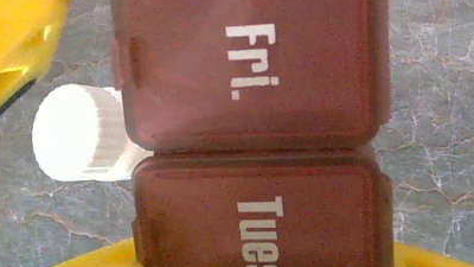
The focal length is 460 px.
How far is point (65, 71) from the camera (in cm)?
32.0
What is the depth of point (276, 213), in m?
0.069
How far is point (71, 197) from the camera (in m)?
0.303
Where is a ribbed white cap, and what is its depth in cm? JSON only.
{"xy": [79, 140], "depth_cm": 19.2}
